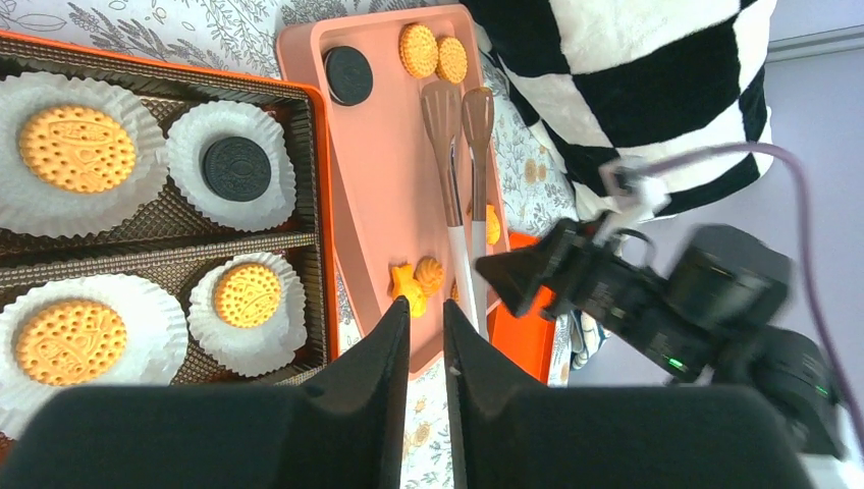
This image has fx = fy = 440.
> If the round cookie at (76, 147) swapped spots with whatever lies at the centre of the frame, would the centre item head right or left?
Left.
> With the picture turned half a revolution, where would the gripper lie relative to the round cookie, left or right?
Left.
